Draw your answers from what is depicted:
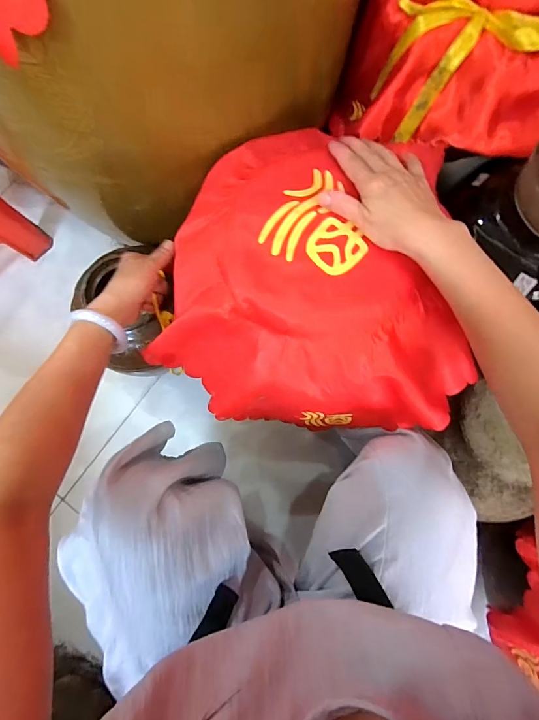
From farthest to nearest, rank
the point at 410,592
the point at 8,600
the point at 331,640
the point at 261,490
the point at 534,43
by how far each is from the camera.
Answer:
the point at 261,490 > the point at 534,43 > the point at 410,592 > the point at 331,640 > the point at 8,600

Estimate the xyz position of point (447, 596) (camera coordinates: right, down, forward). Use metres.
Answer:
(0.180, 0.239, 0.366)

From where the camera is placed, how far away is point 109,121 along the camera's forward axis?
0.37 meters

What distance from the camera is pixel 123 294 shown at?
0.39 meters

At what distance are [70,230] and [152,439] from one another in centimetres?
62.9

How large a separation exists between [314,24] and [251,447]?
0.64 meters

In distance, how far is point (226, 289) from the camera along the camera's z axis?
361 millimetres

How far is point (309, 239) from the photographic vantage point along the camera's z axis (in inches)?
14.11

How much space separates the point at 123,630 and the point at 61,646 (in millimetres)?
459

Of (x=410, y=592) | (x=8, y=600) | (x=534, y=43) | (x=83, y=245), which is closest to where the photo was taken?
(x=8, y=600)

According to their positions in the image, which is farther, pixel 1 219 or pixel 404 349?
pixel 1 219

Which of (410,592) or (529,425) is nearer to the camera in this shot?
(529,425)

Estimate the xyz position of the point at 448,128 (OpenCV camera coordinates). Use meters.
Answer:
(0.233, -0.301, 0.472)

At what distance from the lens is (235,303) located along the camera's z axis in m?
0.35

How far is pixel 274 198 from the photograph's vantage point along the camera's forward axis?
37.2 cm

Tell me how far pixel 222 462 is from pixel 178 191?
1.249ft

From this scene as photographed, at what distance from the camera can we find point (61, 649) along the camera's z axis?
65.1 cm

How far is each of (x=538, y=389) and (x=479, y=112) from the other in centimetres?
37.1

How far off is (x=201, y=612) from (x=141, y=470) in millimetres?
157

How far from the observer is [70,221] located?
0.81 metres

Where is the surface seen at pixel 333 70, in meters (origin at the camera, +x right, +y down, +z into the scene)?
(0.087, -0.389, 0.489)

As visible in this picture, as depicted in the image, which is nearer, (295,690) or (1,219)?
(295,690)

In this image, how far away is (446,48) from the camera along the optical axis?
428 millimetres
